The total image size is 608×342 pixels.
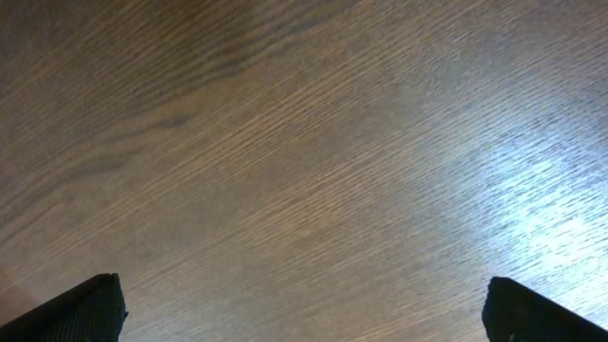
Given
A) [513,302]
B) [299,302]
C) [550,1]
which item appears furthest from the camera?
[299,302]

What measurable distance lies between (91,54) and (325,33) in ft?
0.43

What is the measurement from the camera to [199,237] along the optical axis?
0.25 m

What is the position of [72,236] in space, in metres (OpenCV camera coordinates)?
(-0.157, 0.044, 0.256)

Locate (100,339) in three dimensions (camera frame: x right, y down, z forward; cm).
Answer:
(-4.6, 3.8, 8.6)

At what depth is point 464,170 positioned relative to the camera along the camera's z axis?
0.22 metres

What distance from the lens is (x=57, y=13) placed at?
204 mm

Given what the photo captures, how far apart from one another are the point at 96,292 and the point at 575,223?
0.25 m

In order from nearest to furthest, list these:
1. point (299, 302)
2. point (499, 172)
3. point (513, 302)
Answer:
point (513, 302) → point (499, 172) → point (299, 302)

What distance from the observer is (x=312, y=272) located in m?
0.25

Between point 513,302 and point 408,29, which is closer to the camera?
point 513,302

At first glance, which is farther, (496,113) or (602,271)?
(602,271)

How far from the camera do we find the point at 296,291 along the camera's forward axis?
0.26 meters

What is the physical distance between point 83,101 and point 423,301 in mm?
244

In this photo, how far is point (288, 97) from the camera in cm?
21.0

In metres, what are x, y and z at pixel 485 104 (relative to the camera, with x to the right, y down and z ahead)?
(0.097, -0.036, 0.202)

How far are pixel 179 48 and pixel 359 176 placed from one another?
0.406 feet

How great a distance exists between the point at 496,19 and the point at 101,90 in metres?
0.22

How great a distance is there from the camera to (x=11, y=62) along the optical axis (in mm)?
217

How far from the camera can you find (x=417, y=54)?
7.73 inches

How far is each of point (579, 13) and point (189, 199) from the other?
0.23m

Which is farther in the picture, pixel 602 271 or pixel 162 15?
pixel 602 271

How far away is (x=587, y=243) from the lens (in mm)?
225
